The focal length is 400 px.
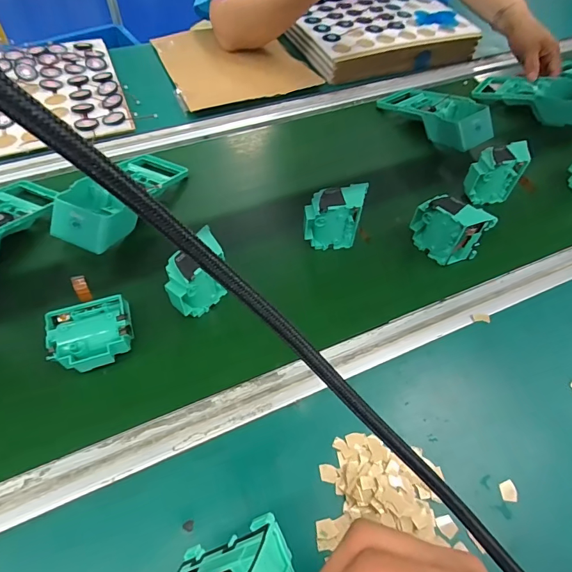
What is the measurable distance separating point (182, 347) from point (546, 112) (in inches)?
27.58

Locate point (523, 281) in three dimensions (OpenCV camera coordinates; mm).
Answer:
(290, -6, 493)

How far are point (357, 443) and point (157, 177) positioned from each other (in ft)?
1.408

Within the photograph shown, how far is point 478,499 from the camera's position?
0.357 m

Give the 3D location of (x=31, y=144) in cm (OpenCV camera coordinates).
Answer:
(-37.2, -20.7, 59.1)

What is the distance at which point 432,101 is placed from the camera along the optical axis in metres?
0.686

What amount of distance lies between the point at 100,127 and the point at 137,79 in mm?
162

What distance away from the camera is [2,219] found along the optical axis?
0.505 m

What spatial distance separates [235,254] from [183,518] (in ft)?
0.967

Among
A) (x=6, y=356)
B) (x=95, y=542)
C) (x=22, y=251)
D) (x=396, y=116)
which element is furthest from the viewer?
(x=396, y=116)

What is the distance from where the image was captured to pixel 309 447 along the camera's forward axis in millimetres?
376

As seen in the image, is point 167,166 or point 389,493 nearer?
point 389,493

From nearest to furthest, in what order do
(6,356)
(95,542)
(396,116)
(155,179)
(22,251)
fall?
(95,542) → (6,356) → (22,251) → (155,179) → (396,116)

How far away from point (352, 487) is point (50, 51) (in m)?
0.880

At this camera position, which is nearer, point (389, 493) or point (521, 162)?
point (389, 493)

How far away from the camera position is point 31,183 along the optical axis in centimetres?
55.5

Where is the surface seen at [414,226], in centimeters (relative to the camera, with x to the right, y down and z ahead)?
(16.4, -7.5, 51.4)

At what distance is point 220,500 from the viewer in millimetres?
348

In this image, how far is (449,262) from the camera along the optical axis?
20.23 inches

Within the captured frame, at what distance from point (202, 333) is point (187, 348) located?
22 mm

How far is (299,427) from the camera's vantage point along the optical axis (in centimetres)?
38.6

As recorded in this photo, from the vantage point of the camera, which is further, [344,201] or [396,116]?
[396,116]

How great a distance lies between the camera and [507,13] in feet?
2.407
